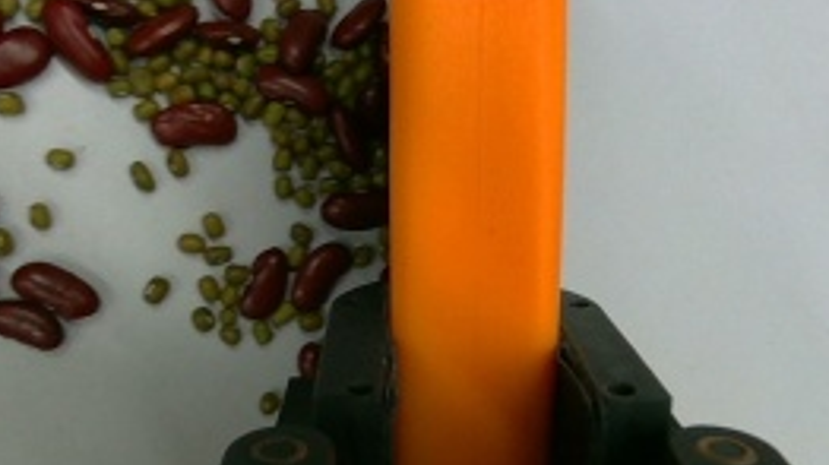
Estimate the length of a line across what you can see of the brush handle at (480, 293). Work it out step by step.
Physical size: about 2.0 cm
Edges: (392, 292), (559, 295)
Size in pixels = sqrt((559 - 392)^2 + (295 - 292)^2) = 167 px
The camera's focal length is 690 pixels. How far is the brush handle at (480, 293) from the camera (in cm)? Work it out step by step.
Depth = focal length * physical size / size in pixels = 690 * 2.0 / 167 = 8.3 cm
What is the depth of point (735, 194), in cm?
19.1
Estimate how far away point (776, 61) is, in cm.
19.2
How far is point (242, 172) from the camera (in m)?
0.141
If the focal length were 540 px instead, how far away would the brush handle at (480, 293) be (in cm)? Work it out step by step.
Depth = focal length * physical size / size in pixels = 540 * 2.0 / 167 = 6.5 cm
